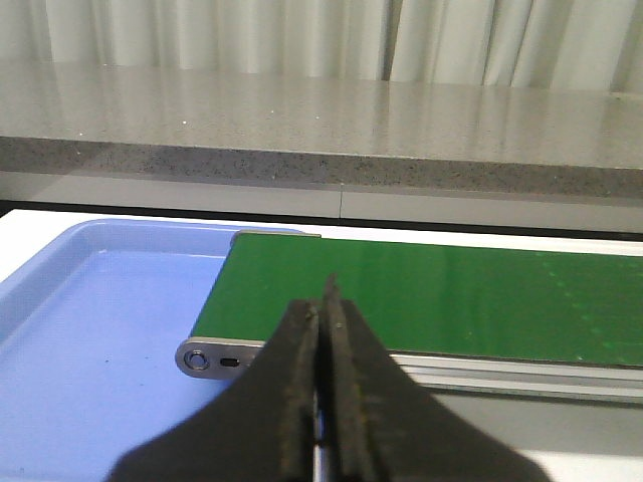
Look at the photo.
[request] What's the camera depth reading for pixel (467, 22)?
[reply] Roughly 110.1 centimetres
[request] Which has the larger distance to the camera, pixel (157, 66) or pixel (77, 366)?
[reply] Pixel (157, 66)
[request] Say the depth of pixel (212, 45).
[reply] Roughly 115.3 centimetres
